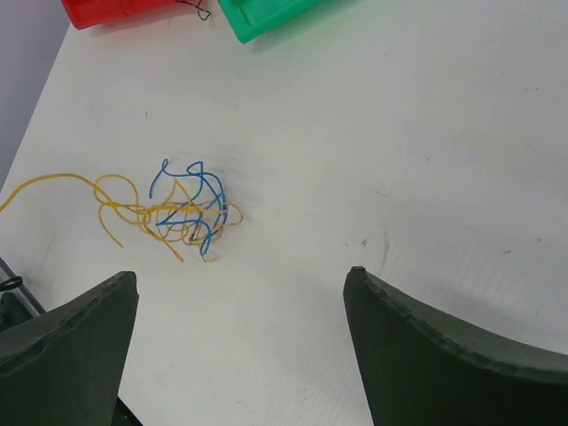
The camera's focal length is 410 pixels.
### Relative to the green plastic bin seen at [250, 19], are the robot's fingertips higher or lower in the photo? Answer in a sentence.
The robot's fingertips are lower in the photo.

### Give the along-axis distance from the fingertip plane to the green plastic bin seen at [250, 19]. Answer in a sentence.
Counting only the direction the gripper points, the green plastic bin seen at [250, 19] is ahead of the jaw tips by 11.0 inches.

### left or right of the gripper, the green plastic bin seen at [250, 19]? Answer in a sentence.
The green plastic bin seen at [250, 19] lies to the gripper's right.

